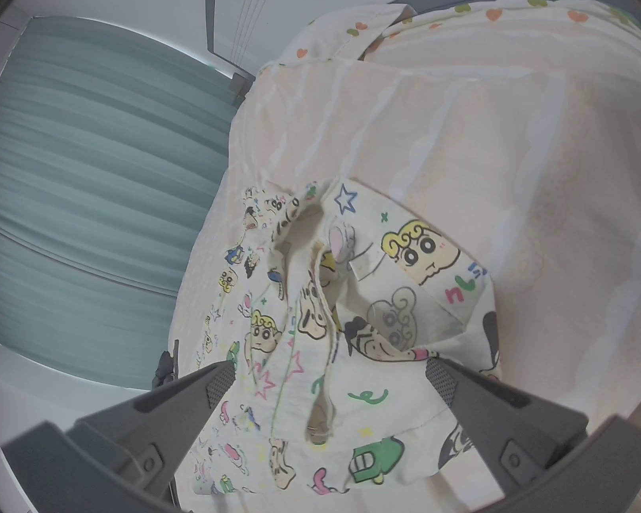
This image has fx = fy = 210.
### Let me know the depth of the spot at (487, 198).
0.090m

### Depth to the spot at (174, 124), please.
1.073m

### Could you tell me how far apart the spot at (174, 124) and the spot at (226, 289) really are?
1.465m

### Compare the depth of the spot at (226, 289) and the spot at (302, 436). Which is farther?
the spot at (226, 289)

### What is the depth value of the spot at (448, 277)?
0.097m

